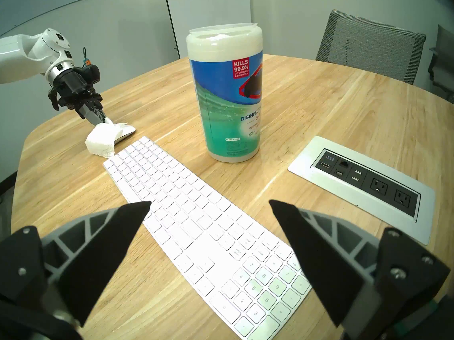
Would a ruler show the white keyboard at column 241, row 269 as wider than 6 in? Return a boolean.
false
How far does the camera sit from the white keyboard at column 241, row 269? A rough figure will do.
9 in
